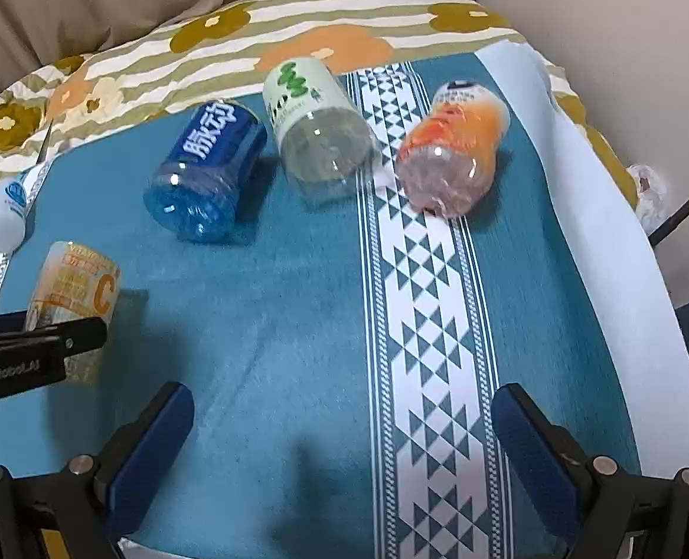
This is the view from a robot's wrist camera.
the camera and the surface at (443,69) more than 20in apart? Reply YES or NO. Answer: NO
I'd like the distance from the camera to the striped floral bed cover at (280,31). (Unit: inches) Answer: It's about 29.2in away.
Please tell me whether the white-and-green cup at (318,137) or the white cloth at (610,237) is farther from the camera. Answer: The more distant is the white-and-green cup.
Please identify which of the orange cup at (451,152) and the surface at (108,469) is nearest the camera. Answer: The surface at (108,469) is closest.
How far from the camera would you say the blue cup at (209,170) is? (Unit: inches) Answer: Looks like 7.8in.
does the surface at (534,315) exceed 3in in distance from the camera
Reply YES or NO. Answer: YES
